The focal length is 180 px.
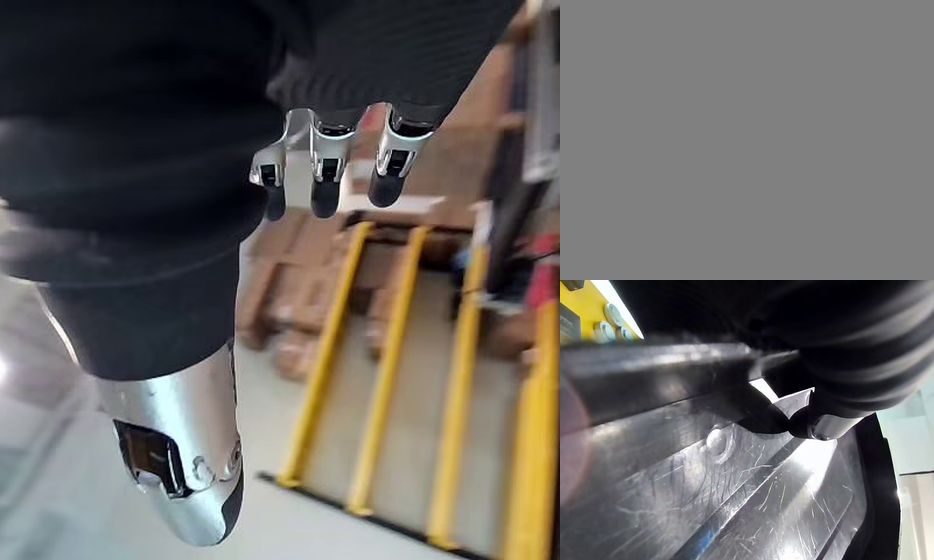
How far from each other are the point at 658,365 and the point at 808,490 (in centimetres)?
12.2

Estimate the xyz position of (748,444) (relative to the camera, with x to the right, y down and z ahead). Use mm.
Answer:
(1, 14, 99)

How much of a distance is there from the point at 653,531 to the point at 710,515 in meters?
0.022

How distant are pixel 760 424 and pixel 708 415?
33 mm

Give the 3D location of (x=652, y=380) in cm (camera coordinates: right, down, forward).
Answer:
(-3.3, -1.4, 6.4)

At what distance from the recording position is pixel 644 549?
0.060m

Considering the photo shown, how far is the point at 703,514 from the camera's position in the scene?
0.075 metres

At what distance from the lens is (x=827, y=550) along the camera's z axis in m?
0.122

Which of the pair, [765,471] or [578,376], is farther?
[765,471]

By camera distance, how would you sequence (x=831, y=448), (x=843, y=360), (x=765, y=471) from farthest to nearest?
(x=831, y=448), (x=765, y=471), (x=843, y=360)

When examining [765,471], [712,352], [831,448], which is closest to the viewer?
[712,352]

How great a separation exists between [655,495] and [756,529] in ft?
0.181

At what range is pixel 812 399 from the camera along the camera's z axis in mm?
77

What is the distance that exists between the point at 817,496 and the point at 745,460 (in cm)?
7.6

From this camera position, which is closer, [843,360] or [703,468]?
[843,360]

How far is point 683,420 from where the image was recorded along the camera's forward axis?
77 millimetres

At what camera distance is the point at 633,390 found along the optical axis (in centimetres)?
6.1

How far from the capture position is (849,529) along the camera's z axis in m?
0.144

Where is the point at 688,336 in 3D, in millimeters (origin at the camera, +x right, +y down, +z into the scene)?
(-20, -29, 64)

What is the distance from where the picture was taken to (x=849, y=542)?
0.138 meters

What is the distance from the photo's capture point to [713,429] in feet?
0.280

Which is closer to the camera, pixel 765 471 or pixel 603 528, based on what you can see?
pixel 603 528

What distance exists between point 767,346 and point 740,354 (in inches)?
0.46
